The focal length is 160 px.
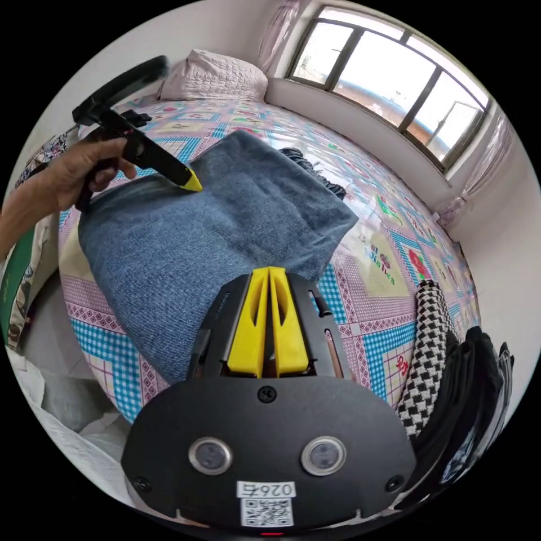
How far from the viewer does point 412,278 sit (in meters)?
0.33

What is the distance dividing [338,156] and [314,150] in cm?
17.4

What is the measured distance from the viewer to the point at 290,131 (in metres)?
0.60

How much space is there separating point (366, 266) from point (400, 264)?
153mm

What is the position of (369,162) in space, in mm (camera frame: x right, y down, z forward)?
(689, -787, 819)

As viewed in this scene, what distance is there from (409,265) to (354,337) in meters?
0.32

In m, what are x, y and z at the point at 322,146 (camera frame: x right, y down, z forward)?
(0.248, -0.617, 0.601)

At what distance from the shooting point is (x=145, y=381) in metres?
0.11

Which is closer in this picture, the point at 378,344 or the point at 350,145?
the point at 378,344

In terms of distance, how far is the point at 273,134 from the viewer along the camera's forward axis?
0.51 m

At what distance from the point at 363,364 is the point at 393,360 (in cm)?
7.6

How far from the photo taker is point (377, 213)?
0.41 metres

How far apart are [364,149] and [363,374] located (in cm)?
178.7

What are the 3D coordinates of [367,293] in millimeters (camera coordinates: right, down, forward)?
(171, 34, 253)

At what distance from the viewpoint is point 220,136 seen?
15.22 inches

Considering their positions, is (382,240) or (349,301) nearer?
(349,301)

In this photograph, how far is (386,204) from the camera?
0.49 metres

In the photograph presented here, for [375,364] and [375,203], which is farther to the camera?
[375,203]

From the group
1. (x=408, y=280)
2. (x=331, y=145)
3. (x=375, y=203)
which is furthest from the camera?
(x=331, y=145)

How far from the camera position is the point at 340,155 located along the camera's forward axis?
61.4 centimetres

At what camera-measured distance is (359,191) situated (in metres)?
0.45

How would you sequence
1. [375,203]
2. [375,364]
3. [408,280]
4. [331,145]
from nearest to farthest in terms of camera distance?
[375,364]
[408,280]
[375,203]
[331,145]

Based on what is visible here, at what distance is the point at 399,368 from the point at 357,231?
300 millimetres
